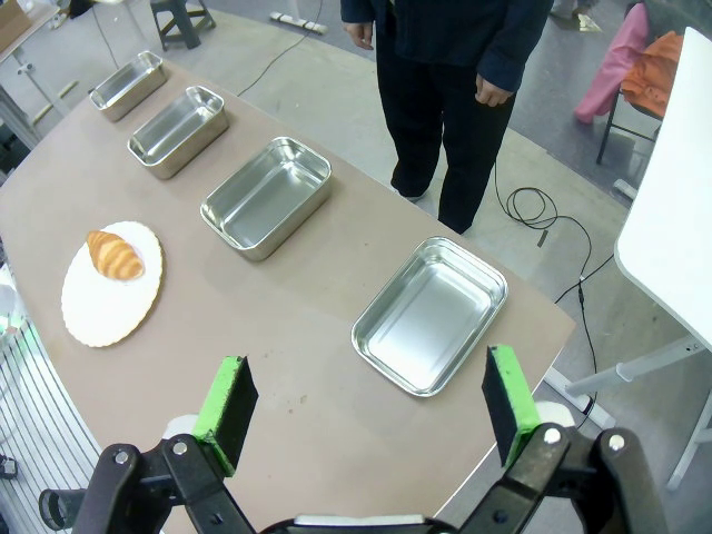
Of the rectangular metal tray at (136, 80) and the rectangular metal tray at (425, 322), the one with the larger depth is the rectangular metal tray at (136, 80).
